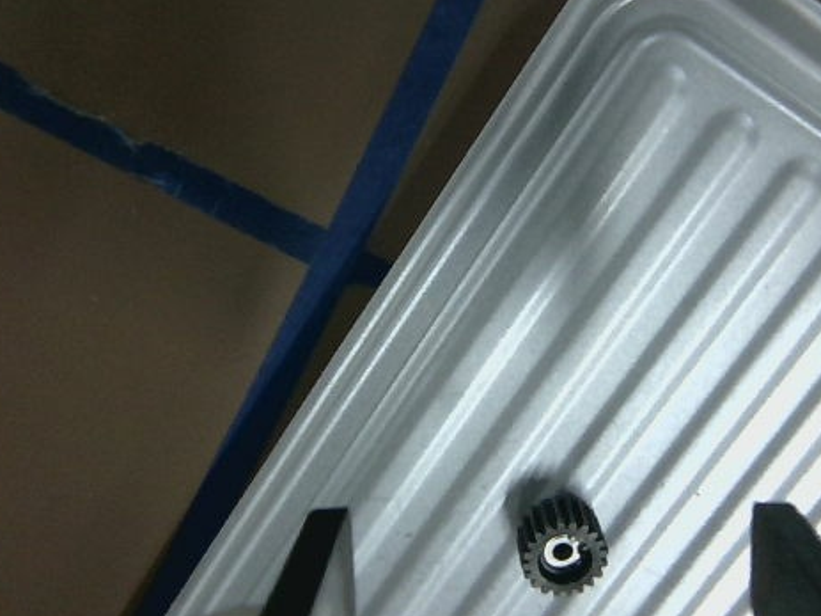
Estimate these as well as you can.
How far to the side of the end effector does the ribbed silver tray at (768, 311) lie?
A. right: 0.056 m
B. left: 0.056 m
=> A
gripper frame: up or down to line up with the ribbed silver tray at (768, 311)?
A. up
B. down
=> A
